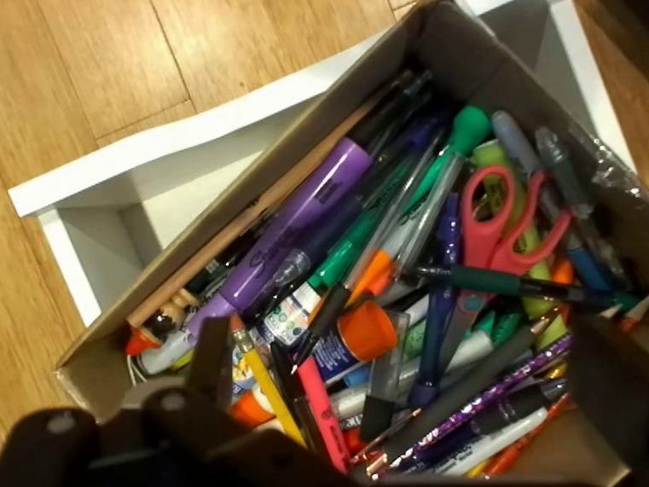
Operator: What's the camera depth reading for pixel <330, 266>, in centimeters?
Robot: 30.4
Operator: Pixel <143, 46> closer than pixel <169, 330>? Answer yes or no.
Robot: No
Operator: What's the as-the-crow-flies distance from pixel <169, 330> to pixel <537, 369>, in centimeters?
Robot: 18.3
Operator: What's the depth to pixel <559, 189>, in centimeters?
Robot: 31.2
